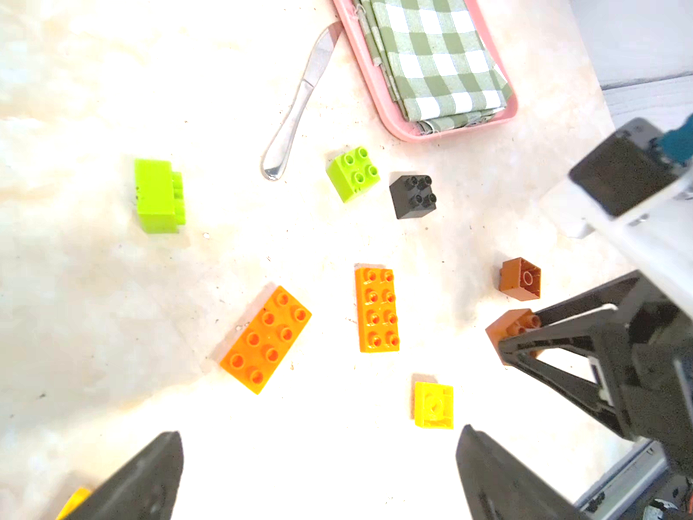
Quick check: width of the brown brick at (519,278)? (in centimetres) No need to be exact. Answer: The brown brick at (519,278) measures 4 cm across.
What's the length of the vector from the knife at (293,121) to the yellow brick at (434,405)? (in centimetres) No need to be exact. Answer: As the crow flies, the knife at (293,121) to the yellow brick at (434,405) is 25 cm.
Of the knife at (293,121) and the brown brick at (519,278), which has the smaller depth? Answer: Weighing the knife at (293,121) against the brown brick at (519,278) for camera distance, the nearer is the knife.
